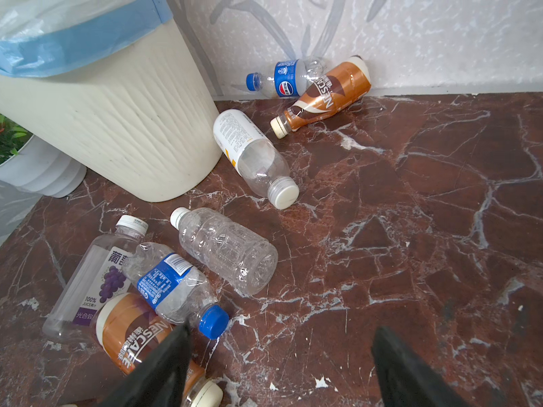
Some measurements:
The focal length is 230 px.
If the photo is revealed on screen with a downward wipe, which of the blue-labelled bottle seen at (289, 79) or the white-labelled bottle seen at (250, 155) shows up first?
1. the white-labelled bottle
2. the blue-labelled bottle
2
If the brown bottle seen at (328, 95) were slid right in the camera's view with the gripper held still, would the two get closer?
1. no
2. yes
1
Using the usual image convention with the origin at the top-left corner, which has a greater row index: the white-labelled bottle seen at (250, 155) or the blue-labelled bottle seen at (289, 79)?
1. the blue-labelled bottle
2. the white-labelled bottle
2
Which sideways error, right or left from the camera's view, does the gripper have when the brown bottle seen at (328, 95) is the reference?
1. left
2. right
1
